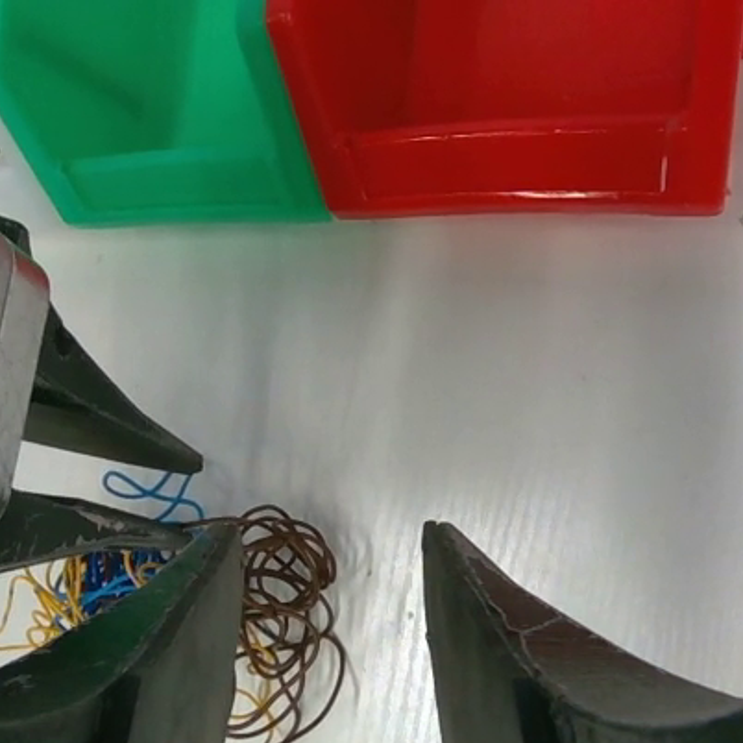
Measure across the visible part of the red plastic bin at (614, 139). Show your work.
True size ~ 12.0 cm
Opposite edges: (294, 109), (732, 109)
Size in the image = 732 - 294 = 438 px
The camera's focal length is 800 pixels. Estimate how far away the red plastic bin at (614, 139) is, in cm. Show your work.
Depth = focal length * true size / size in the image = 800 * 12.0 / 438 = 21.9 cm
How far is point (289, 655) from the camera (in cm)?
29.5
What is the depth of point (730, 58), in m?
0.19
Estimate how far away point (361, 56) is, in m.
0.25
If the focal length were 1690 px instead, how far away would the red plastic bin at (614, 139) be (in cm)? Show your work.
Depth = focal length * true size / size in the image = 1690 * 12.0 / 438 = 46.3 cm
